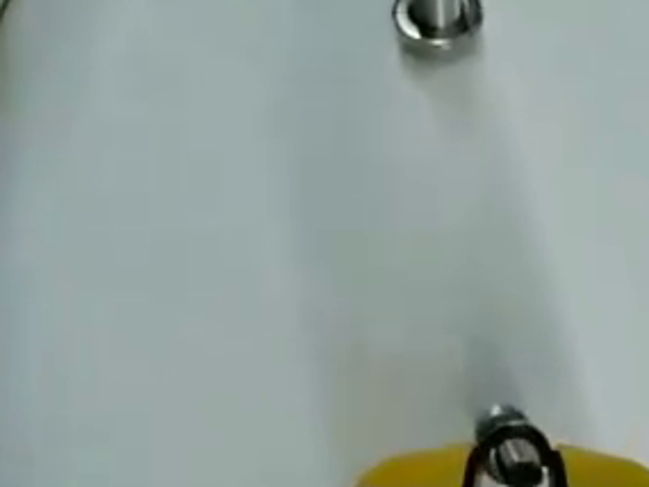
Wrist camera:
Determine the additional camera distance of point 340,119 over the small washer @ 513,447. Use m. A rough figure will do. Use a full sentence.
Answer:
The depth gap between the small washer @ 513,447 and the farther point 340,119 is 0.08 m.
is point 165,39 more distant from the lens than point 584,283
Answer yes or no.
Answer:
Yes
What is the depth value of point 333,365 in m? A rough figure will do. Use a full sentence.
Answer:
From where the picture was taken, point 333,365 is about 0.17 m away.
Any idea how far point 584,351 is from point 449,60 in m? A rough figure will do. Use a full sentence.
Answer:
The direct distance between point 584,351 and point 449,60 works out to 0.13 m.
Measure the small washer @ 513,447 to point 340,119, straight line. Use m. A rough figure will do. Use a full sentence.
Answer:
The segment joining the small washer @ 513,447 and point 340,119 has a length of 0.14 m.
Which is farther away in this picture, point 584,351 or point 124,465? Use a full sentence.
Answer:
Between point 584,351 and point 124,465, the more distant from the lens is point 124,465.
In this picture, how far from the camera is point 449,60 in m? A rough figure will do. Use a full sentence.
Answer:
The camera is separated from point 449,60 by 0.19 m.
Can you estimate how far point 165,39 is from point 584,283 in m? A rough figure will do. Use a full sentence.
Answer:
A straight line from point 584,283 to point 165,39 would be 0.23 m long.
